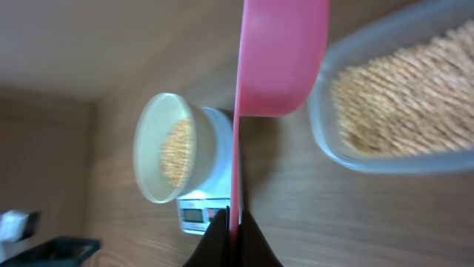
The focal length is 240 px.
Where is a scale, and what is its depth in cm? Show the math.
Position in the image: (208, 199)
Edge pixels: (194, 234), (227, 117)
Size in pixels = √((227 − 194)² + (234 − 117)²) = 122 px
Real size ≈ 21.7 cm
Distance = focal length × real size / size in pixels = 240 × 21.7 / 122 = 42.7 cm
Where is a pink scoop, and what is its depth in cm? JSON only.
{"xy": [285, 24], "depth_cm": 8.5}
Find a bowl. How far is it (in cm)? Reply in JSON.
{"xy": [167, 108], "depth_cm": 40.9}
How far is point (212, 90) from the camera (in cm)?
45.9
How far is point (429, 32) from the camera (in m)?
0.191
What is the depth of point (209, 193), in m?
0.400
